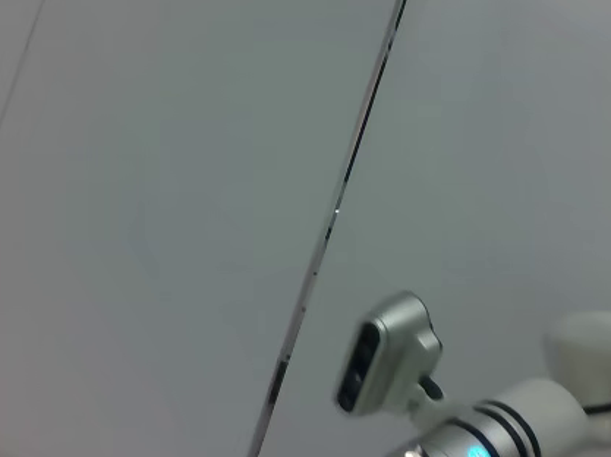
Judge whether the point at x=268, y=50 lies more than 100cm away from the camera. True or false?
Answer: False.
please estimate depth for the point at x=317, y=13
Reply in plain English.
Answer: The camera is 86.4cm from the point at x=317, y=13.
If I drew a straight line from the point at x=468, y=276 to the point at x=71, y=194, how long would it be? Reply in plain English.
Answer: Somewhere around 39.4cm.
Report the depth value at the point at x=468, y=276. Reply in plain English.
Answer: That's 81.7cm.
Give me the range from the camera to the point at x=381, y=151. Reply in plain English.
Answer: The camera is 84.2cm from the point at x=381, y=151.
